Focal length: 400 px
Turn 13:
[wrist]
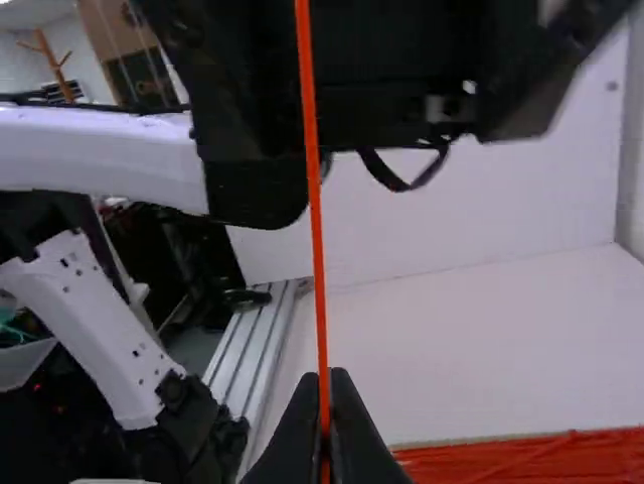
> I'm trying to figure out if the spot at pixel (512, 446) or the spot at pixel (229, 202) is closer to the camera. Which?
The spot at pixel (229, 202)
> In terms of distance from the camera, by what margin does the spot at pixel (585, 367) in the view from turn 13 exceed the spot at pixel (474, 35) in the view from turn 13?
42.1 cm
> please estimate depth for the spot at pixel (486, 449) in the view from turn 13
46.8 cm
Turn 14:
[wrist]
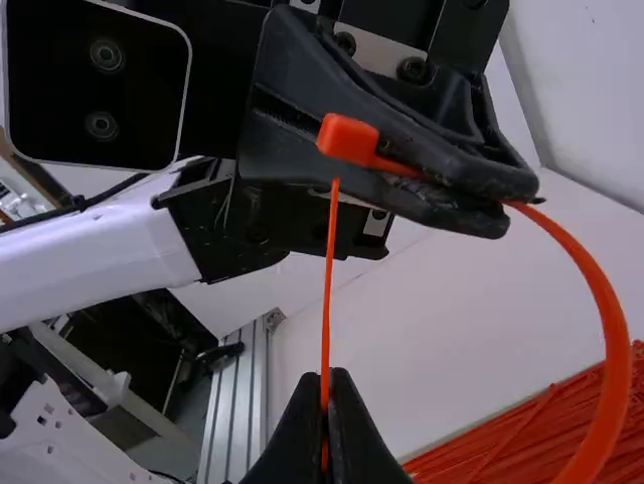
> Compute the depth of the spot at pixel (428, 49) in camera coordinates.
11.6 cm
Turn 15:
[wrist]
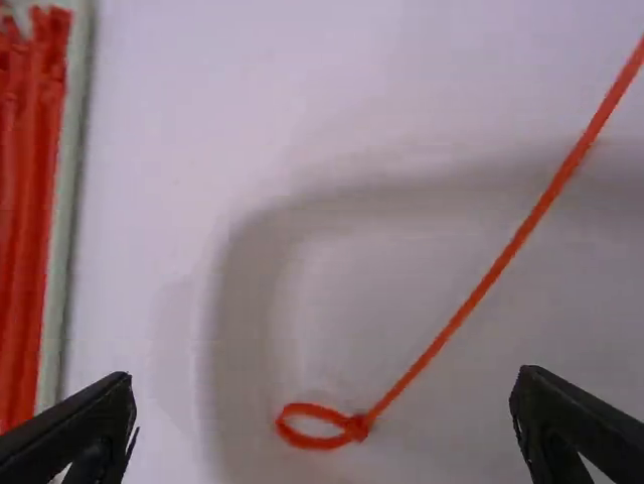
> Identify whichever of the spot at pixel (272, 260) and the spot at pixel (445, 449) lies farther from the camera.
The spot at pixel (272, 260)
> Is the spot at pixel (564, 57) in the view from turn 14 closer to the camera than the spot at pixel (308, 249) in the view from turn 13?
Yes
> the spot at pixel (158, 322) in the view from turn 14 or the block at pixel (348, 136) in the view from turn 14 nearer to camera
The block at pixel (348, 136) in the view from turn 14
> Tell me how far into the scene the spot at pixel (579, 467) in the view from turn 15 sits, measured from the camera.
8.0 cm
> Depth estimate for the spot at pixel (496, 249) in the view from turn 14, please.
68.5 cm
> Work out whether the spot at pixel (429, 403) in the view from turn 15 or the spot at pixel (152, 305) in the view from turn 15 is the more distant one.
The spot at pixel (152, 305) in the view from turn 15
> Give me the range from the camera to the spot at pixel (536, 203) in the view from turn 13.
76.4 cm
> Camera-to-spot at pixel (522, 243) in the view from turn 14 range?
66.1 cm
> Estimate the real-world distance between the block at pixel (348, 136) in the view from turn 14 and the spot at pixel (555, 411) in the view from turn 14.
49.8 cm
